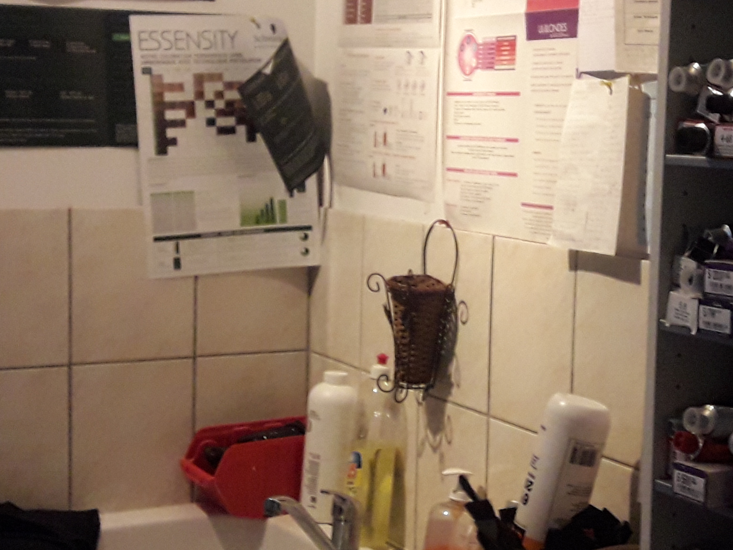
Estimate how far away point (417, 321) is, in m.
2.176
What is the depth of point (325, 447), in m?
2.458
